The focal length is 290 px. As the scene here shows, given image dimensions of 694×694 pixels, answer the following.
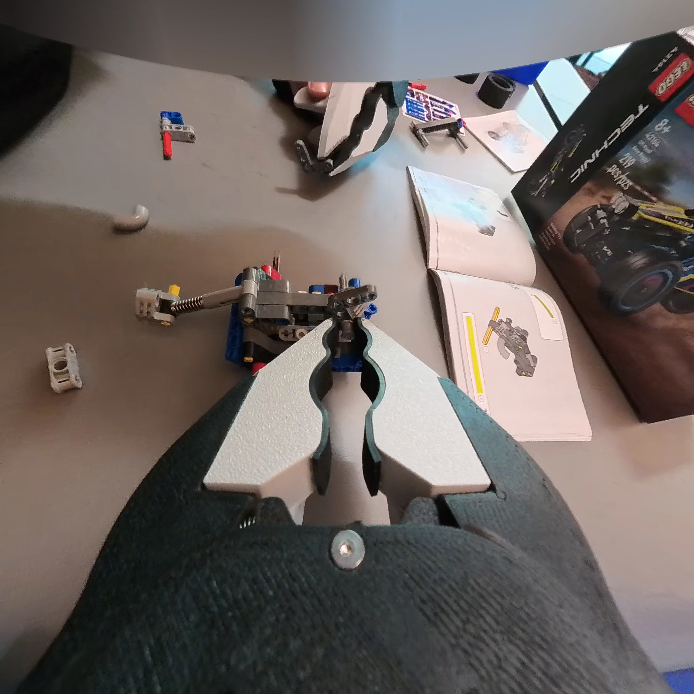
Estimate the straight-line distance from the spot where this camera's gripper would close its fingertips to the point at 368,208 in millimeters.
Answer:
146

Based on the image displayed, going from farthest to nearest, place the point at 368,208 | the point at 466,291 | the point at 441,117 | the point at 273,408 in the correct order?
the point at 441,117 > the point at 368,208 > the point at 466,291 > the point at 273,408

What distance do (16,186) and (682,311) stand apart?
42.9 centimetres

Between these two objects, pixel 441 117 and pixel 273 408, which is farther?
pixel 441 117

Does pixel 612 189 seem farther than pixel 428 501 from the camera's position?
Yes

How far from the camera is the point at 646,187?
21.0cm

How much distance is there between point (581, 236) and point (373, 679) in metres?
0.32

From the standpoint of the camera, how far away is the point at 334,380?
0.17 metres

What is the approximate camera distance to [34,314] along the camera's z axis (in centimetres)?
14.5

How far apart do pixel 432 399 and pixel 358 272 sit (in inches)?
5.88

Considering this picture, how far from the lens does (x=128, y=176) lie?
19.8cm

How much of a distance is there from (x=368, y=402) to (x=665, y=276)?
0.23 metres

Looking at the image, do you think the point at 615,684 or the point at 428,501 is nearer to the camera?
the point at 615,684

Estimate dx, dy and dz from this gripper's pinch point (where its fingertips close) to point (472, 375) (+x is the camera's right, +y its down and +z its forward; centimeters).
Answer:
(8.5, 3.3, 4.5)

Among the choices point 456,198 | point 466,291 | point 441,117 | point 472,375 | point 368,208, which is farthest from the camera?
point 441,117

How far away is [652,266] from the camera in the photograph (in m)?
0.21

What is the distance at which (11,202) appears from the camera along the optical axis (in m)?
0.17

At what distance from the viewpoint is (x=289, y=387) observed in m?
0.09

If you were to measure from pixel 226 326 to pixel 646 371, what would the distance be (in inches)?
11.77

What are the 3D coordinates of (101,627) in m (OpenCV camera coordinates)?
(-0.037, 0.042, 0.044)

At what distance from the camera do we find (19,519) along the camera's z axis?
4.42 inches

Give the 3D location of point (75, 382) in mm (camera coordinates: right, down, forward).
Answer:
(-123, 16, 132)

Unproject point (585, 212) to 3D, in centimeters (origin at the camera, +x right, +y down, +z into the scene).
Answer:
(20.4, -11.5, 24.9)

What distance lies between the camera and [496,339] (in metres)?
0.21

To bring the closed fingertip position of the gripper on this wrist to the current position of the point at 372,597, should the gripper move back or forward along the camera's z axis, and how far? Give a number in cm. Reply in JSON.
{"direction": "back", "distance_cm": 10.8}

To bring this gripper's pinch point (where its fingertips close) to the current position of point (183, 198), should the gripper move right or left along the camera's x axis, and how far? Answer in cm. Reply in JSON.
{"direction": "left", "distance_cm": 11.4}

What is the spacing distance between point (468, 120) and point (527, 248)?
0.785ft
